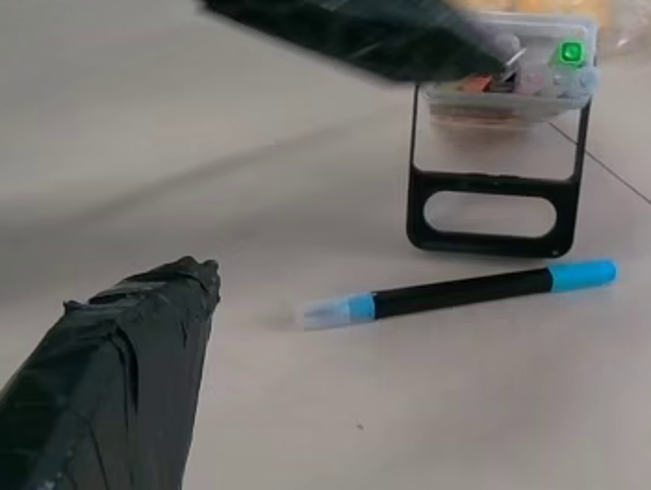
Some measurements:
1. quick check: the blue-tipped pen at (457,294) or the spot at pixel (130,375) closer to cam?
It's the spot at pixel (130,375).
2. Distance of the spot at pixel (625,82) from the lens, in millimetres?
I'd say 453 mm.
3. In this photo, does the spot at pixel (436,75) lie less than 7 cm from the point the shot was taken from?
no
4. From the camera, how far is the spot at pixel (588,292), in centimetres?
Roughly 32.0 cm from the viewpoint.
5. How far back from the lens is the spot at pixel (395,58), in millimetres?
That's 159 mm.
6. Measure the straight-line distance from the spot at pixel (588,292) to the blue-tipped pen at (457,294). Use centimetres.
It comes to 6.1 cm.
